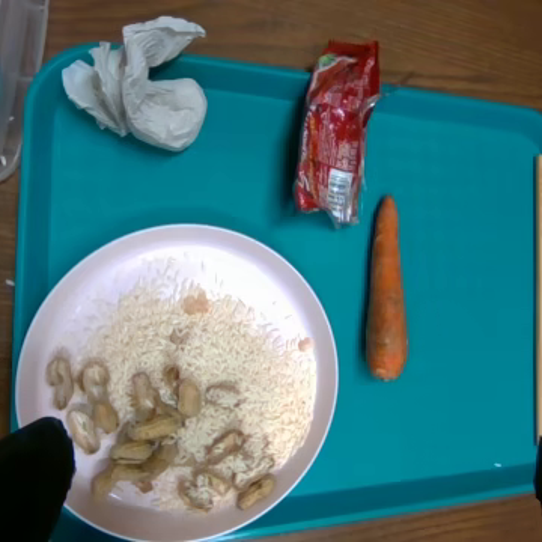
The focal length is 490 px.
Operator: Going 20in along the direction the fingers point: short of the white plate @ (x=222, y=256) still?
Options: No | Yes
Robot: No
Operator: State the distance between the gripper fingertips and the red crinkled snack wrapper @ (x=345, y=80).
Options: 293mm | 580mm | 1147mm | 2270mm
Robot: 293mm
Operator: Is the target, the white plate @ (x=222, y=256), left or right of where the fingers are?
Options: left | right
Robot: left
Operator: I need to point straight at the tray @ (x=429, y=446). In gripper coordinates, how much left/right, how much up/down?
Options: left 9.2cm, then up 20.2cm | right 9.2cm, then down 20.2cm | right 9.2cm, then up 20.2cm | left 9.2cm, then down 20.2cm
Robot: right 9.2cm, then down 20.2cm
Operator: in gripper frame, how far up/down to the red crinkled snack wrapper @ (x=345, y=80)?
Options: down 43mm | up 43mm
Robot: up 43mm
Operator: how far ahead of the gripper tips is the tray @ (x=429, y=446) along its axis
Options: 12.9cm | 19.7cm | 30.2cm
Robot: 19.7cm
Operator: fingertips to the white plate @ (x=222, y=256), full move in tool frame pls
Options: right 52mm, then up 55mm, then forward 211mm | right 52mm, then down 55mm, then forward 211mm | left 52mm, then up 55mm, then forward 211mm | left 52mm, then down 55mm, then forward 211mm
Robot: left 52mm, then down 55mm, then forward 211mm
